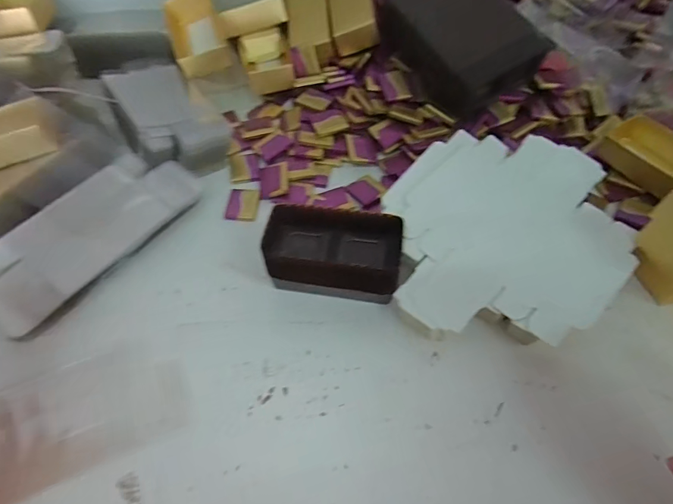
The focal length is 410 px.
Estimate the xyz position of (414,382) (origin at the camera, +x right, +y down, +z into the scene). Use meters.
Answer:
(0.063, 0.106, 0.332)

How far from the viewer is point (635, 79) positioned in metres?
0.484

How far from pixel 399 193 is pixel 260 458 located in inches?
10.36

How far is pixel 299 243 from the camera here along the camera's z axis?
350mm

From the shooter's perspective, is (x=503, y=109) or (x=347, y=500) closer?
(x=347, y=500)

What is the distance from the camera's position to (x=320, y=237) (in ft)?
1.163

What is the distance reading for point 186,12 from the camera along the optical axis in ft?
1.729

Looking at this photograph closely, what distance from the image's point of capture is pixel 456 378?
1.096 feet

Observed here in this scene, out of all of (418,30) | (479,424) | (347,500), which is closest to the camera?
(347,500)

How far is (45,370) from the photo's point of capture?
0.328m

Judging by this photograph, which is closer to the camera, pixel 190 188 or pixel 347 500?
pixel 347 500

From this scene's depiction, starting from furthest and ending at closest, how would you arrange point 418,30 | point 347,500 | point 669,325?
1. point 418,30
2. point 669,325
3. point 347,500

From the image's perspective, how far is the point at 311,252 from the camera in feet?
1.145

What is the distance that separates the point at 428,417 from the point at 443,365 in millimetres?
44

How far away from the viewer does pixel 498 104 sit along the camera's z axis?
48.3 centimetres

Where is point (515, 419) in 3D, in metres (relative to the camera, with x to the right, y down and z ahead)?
(0.139, 0.130, 0.317)

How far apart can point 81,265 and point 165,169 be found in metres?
0.123

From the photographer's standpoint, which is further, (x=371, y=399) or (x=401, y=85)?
(x=401, y=85)

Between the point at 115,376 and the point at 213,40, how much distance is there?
0.424m

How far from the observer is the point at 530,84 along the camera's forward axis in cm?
48.9

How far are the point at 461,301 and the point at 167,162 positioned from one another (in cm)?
32.2

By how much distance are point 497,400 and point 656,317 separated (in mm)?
164

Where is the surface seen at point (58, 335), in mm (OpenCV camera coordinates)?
(-235, 71, 346)
